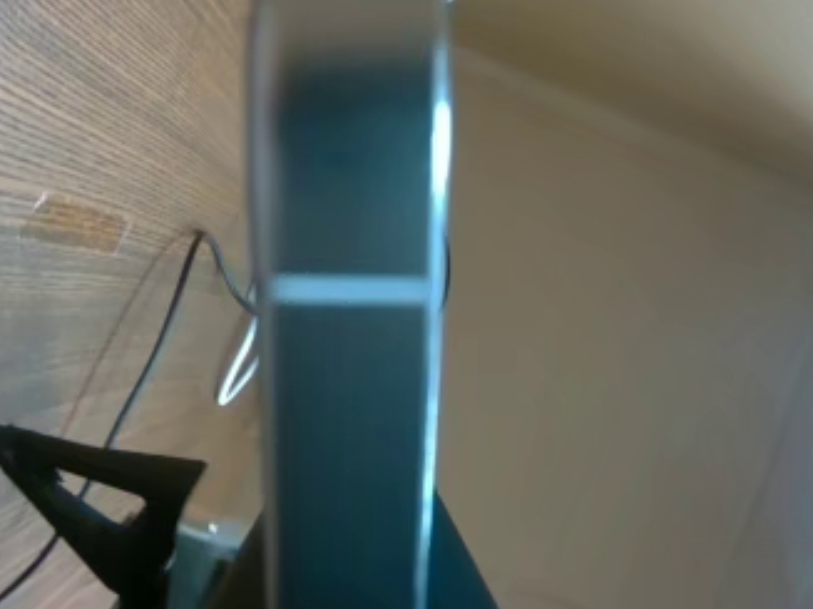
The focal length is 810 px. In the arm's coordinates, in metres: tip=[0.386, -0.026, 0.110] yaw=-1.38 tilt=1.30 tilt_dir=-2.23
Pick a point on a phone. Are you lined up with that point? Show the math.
Phone: at (354, 279)
Where the gripper would land if lowered straight down: left of the picture
Offset right in the picture ≈ 0.016 m
Offset up in the picture ≈ 0.049 m
Picture right, in the arm's axes = (cos(yaw), sin(yaw)) = (cos(-1.38), sin(-1.38)) = (0.190, -0.982)
Picture up, in the arm's axes = (-sin(yaw), cos(yaw)) = (0.982, 0.190)
Move = offset right · picture right + offset up · picture up = 0.016 · (0.190, -0.982) + 0.049 · (0.982, 0.190) = (0.051, -0.006) m
Target = tip + move = (0.386, -0.026) + (0.051, -0.006) = (0.437, -0.032) m
Distance to move = √(0.051² + (-0.006)²) = 0.051 m
Lined up (within 0.02 m)? 0.051 ≥ 0.02, so no
